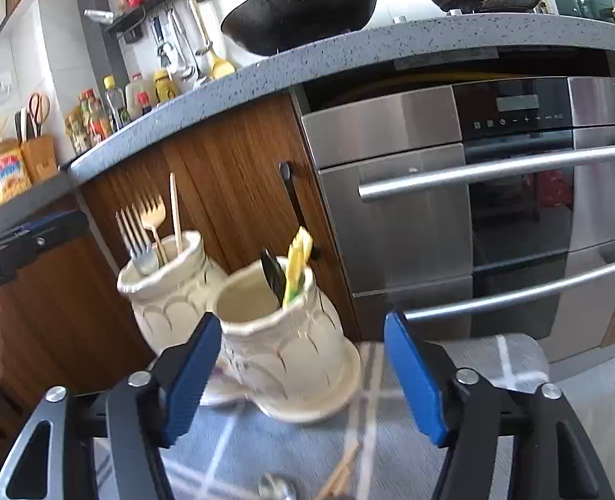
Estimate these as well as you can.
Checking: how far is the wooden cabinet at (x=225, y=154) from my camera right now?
It's 41.0 cm away.
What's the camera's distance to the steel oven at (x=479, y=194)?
Depth: 37.3 cm.
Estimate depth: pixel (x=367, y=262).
Estimated at 45.9 cm.
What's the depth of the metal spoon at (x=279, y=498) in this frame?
That's 17.1 cm.
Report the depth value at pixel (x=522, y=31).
Approximately 22.6 cm.
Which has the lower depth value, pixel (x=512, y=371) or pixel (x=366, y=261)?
Going with pixel (x=512, y=371).
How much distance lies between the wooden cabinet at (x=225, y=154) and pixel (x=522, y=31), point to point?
About 43.8 cm, straight-line.
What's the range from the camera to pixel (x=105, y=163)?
That's 41.8 cm.
